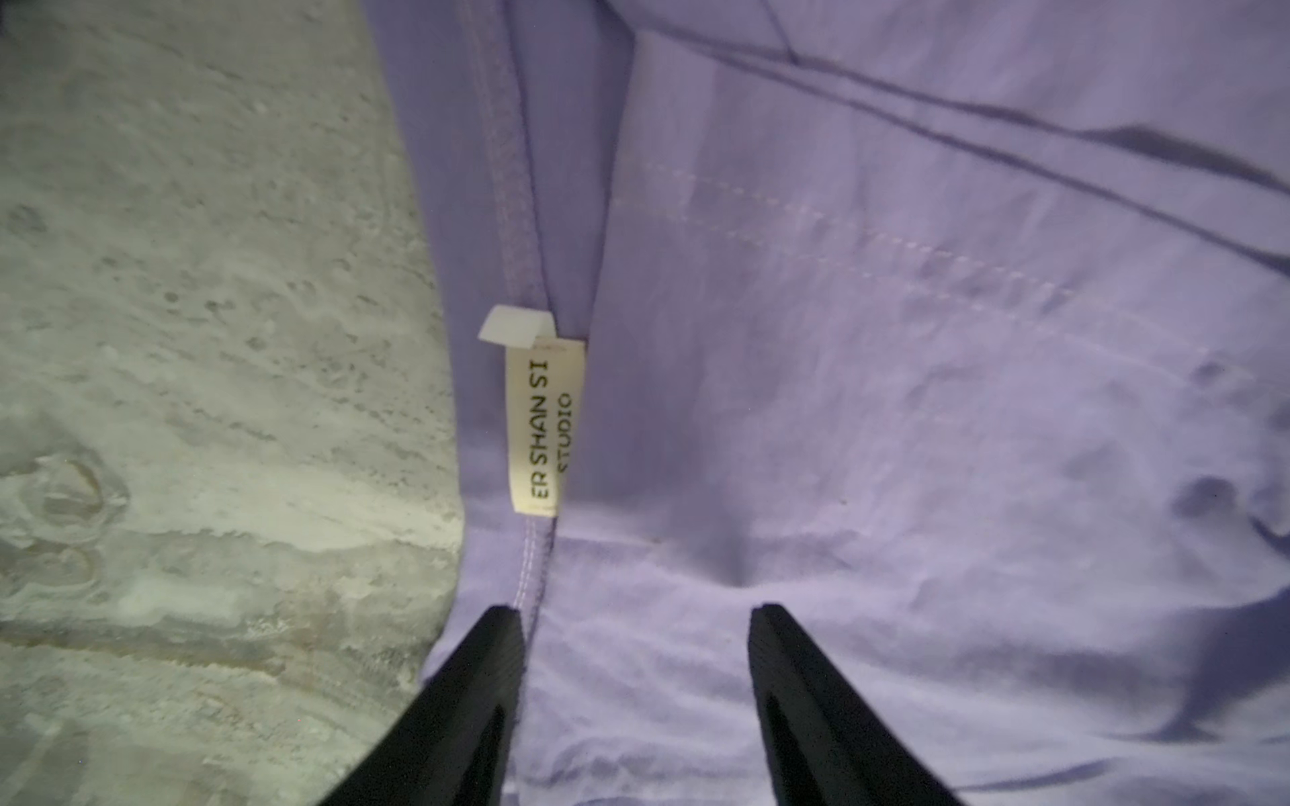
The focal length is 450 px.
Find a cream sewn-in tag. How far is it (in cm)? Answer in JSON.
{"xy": [544, 371], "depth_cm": 9.6}
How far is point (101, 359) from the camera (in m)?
0.099
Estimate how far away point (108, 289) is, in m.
0.093
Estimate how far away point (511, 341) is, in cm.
9.2
